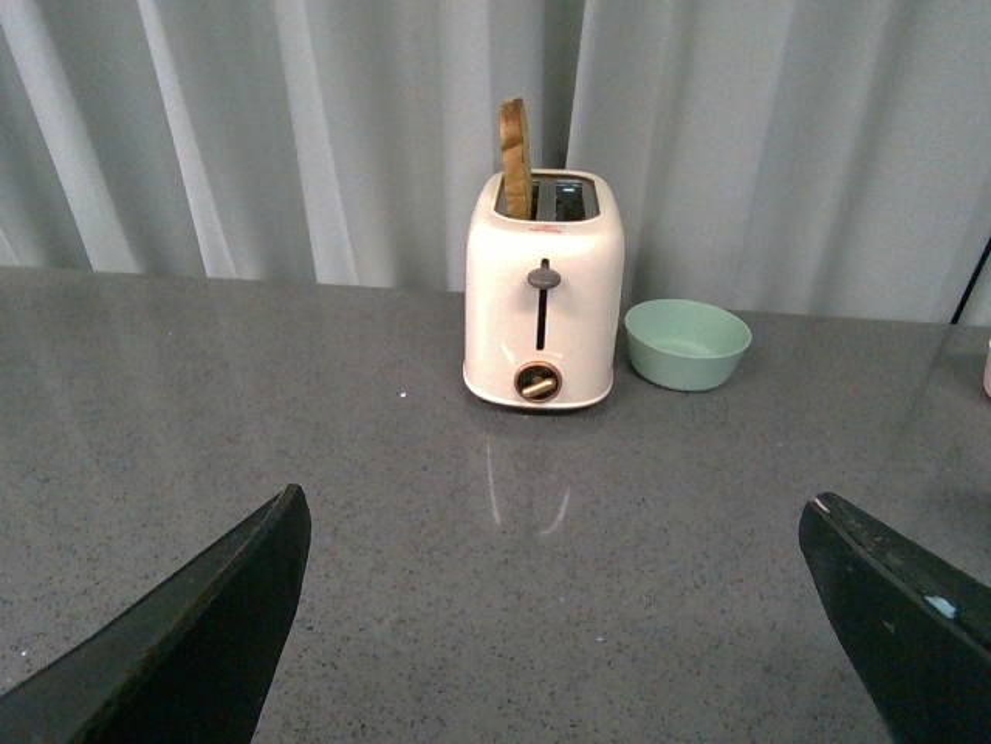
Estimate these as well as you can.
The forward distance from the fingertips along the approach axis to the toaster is 352 mm.
